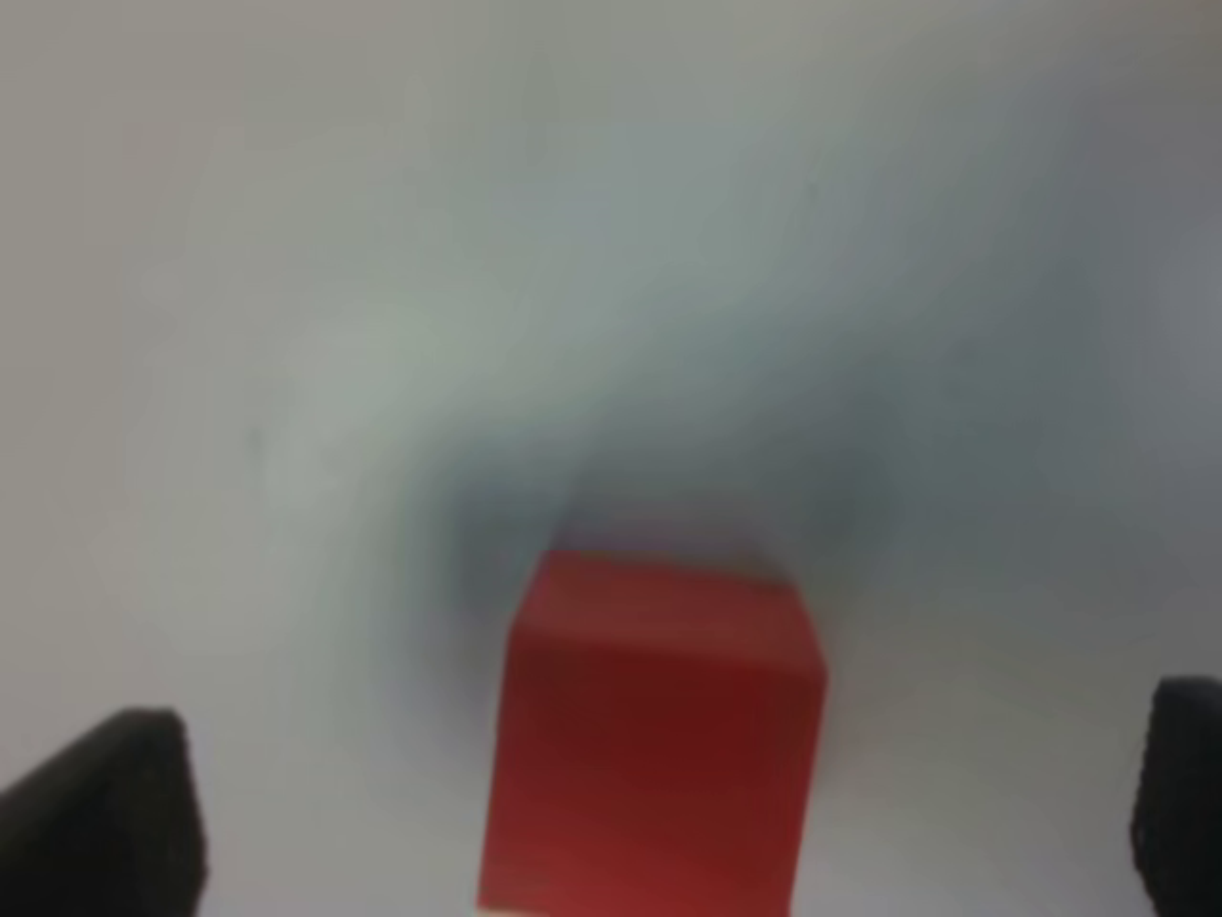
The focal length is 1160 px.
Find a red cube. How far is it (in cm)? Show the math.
Location: (653, 736)
Edge pixels: (496, 729), (811, 766)
Size in pixels = √((811 − 496)² + (766 − 729)²) = 317 px
Physical size ≈ 4.0 cm
Distance from the camera = focal length × physical size ÷ size in pixels = 1160 × 4.0 ÷ 317 = 14.6 cm
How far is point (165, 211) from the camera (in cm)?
18.0
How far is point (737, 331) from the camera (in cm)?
17.9
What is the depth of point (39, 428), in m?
0.18
